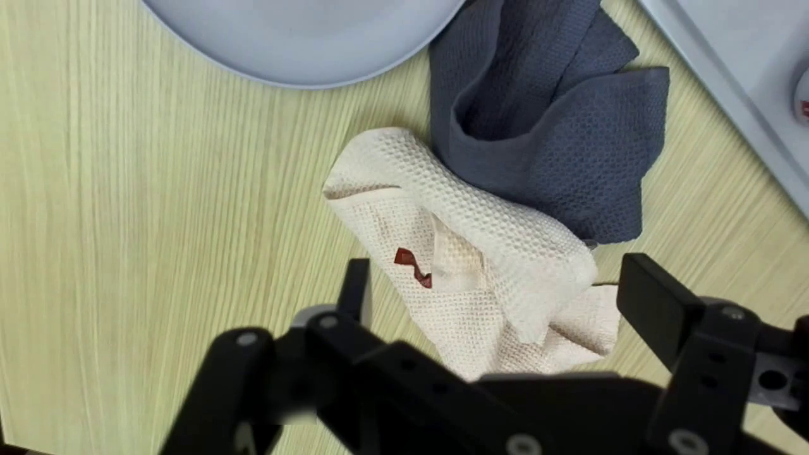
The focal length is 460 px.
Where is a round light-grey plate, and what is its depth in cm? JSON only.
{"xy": [293, 43], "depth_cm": 32.5}
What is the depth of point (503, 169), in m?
0.295
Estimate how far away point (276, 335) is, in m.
0.452
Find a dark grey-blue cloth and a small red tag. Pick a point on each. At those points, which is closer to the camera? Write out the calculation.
Dark grey-blue cloth: pixel (548, 122), depth ≈ 29.0 cm
Small red tag: pixel (406, 260), depth ≈ 36.5 cm
Compare the depths: 29.0 < 36.5
Closer: dark grey-blue cloth
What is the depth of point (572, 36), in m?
0.291
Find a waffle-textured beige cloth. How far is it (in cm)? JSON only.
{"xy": [509, 308], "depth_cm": 33.9}
